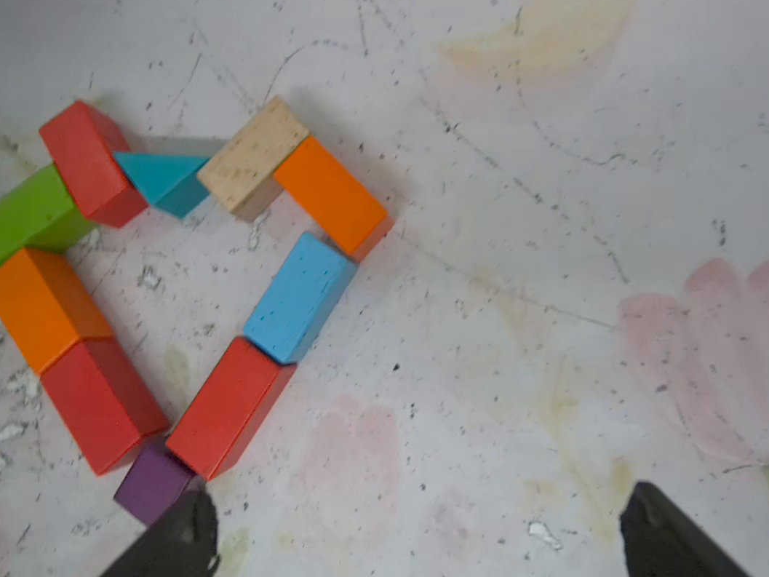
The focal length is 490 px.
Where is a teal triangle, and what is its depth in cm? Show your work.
Location: (164, 174)
Opposite edges: (159, 208), (162, 155)
Size in pixels = √((162 − 159)² + (208 − 155)²) = 53 px
Physical size ≈ 2.7 cm
Distance from the camera = focal length × physical size / size in pixels = 490 × 2.7 / 53 = 25.0 cm
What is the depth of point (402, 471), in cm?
25.9
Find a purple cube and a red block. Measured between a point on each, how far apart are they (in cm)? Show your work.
Purple cube: pixel (158, 476), depth ≈ 23.9 cm
Red block: pixel (246, 383), depth ≈ 24.4 cm
Difference across the image ≈ 5.8 cm
Depth difference = 24.4 − 23.9 = 0.5 cm
Straight-line distance = √(difference across the image² + depth difference²) = √(5.8² + 0.5²) = 5.8 cm
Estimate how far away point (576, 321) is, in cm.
26.6
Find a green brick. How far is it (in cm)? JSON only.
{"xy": [37, 219], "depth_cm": 26.6}
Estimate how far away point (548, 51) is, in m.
0.293
